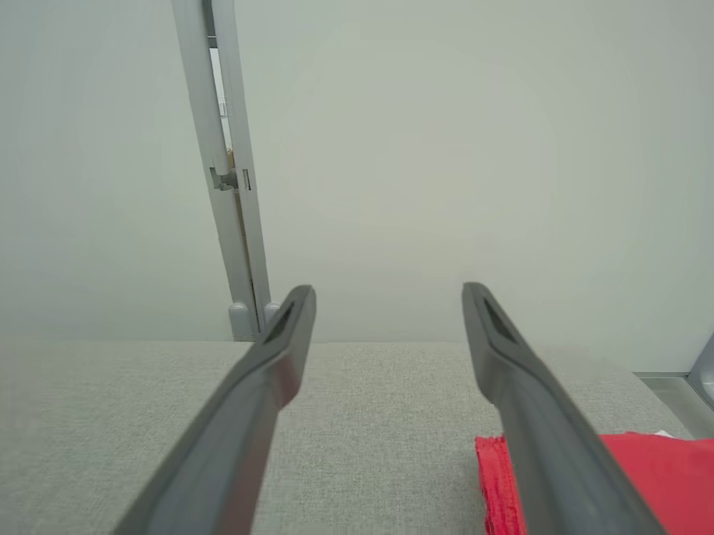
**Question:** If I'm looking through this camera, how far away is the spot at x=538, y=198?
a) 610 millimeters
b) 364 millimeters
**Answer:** a

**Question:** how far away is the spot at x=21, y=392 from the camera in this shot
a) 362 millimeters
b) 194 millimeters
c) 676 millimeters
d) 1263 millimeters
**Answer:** a

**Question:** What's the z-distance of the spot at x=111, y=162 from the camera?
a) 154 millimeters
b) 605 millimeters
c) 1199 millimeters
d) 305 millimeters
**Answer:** b

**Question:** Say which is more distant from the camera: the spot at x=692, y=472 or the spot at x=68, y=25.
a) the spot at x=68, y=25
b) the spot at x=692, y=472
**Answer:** a

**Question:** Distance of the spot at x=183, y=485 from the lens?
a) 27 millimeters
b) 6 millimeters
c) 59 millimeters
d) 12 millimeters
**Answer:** c

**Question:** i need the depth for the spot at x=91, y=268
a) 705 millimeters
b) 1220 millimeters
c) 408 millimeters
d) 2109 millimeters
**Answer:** a

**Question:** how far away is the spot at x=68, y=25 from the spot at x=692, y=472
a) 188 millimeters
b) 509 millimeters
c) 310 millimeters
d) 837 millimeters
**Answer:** d

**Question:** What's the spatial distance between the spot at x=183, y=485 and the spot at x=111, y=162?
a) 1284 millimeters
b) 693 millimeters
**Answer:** b

